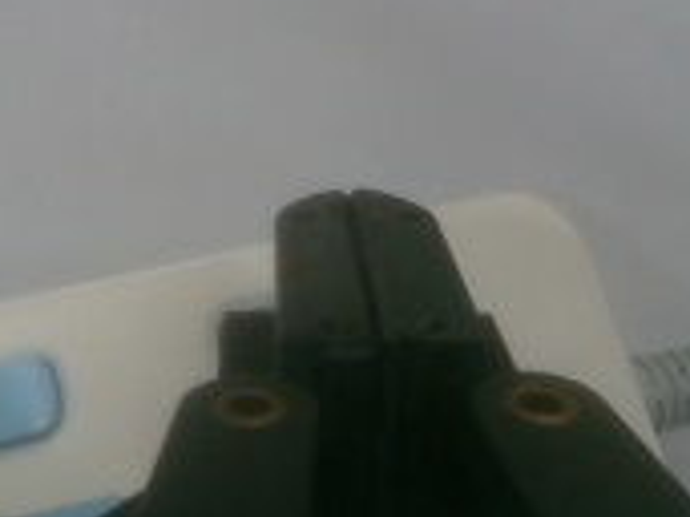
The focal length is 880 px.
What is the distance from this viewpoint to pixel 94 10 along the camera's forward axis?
17.9 centimetres

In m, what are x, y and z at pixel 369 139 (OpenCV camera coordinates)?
(0.005, -0.024, 0.178)

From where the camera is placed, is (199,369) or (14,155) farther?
(14,155)

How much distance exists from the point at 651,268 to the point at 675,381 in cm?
3.5

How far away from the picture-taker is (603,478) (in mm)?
66

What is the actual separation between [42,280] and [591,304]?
97 mm

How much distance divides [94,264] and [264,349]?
8.6cm

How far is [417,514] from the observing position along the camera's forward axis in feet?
0.27

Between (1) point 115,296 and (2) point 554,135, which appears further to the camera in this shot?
(2) point 554,135

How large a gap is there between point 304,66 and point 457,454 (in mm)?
119

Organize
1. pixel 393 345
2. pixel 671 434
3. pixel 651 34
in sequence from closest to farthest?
pixel 393 345, pixel 671 434, pixel 651 34

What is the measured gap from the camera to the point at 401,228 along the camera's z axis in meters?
0.10

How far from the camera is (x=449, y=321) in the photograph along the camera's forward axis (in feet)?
0.27

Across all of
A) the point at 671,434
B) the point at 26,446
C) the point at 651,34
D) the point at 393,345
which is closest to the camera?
the point at 393,345

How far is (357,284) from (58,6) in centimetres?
12.1

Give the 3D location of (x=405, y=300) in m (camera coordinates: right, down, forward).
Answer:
(0.006, 0.004, 0.086)

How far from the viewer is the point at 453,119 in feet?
0.60

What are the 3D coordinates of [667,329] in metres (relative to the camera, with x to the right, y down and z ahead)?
(0.061, 0.013, 0.174)

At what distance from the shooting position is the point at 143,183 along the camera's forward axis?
169mm

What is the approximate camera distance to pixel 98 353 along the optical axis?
0.13 meters

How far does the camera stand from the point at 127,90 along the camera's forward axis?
17.5cm

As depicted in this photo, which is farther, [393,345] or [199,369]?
[199,369]

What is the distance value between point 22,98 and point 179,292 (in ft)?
0.22
